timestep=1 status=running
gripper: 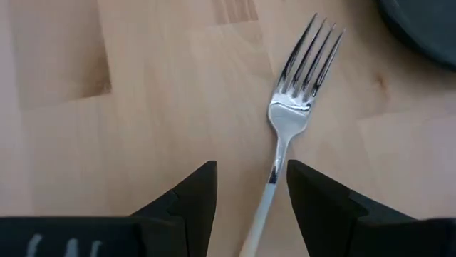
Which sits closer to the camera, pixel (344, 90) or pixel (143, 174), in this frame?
pixel (143, 174)

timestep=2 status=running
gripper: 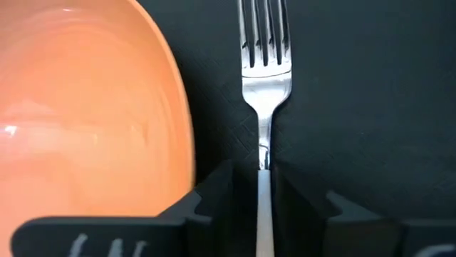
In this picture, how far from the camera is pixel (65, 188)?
0.135 metres

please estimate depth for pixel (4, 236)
0.141 metres

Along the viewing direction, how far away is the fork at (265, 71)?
0.118 metres

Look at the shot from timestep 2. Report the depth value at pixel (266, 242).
0.102 metres

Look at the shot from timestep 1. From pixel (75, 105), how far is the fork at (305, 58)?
0.147 metres

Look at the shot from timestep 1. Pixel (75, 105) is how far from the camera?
0.132 metres

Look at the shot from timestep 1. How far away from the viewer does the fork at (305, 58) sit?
0.156 metres

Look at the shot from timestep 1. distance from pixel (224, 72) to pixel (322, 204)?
0.102 metres

